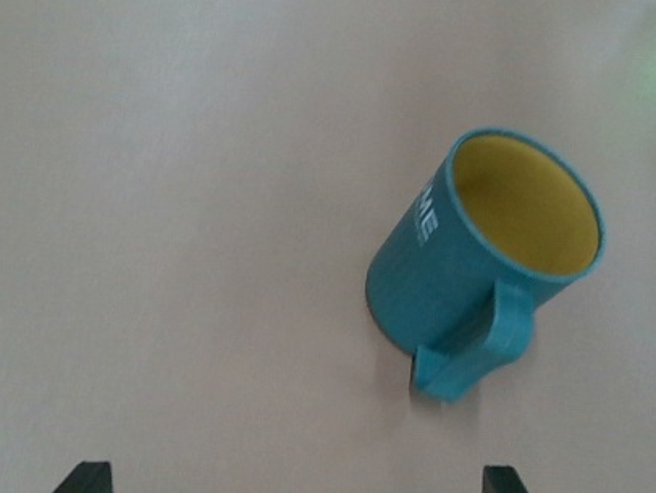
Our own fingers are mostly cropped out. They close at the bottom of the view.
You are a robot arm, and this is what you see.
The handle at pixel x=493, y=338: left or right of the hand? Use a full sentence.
To line up with the handle at pixel x=493, y=338, the gripper must shift right.
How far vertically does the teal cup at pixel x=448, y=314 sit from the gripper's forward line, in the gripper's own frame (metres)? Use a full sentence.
On the wrist cam picture, the teal cup at pixel x=448, y=314 is away from where the fingers aim, vertically, by 0.021 m up.
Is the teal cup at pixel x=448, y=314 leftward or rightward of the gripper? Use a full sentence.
Relative to the gripper, the teal cup at pixel x=448, y=314 is on the right.
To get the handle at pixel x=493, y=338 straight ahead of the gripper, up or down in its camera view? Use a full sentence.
To aim directly at the handle at pixel x=493, y=338, the end effector must shift, in its own camera frame, up.
